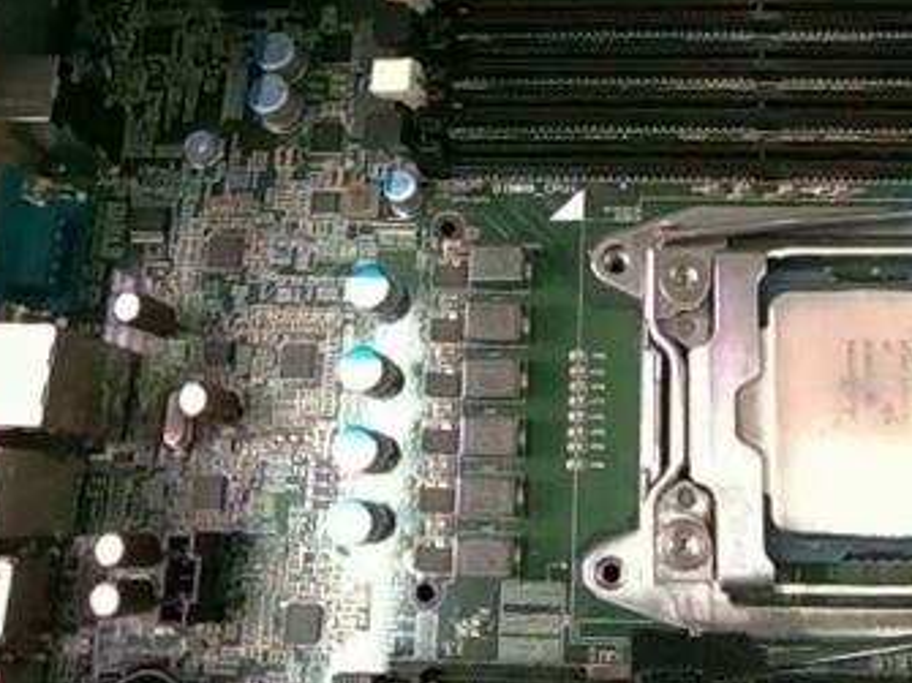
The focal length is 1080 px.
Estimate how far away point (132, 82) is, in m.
0.217
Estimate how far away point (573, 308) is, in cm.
20.1
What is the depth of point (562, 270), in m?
0.203
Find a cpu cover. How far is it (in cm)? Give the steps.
Position in the image: (684, 455)
Edges: (872, 209), (886, 641)
Apparent size = sqrt((886 - 872)^2 + (641 - 209)^2) = 432 px
Actual size ≈ 7.6 cm
Distance from the camera = focal length * actual size / apparent size = 1080 * 7.6 / 432 = 19.0 cm
